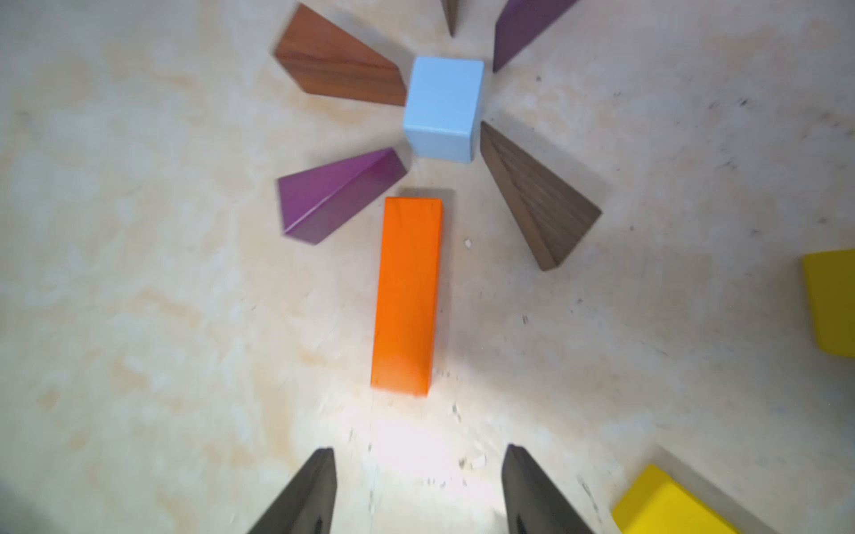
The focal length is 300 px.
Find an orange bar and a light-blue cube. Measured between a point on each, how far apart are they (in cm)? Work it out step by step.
Orange bar: pixel (407, 296), depth ≈ 13.6 cm
Light-blue cube: pixel (441, 108), depth ≈ 12.3 cm
Difference in the image plane ≈ 7.4 cm
Depth difference = 13.6 - 12.3 = 1.3 cm
Total distance = sqrt(difference in the image plane^2 + depth difference^2) = sqrt(7.4^2 + 1.3^2) = 7.5 cm
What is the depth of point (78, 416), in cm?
19.6
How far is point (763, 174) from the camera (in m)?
0.127
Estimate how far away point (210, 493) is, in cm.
17.8
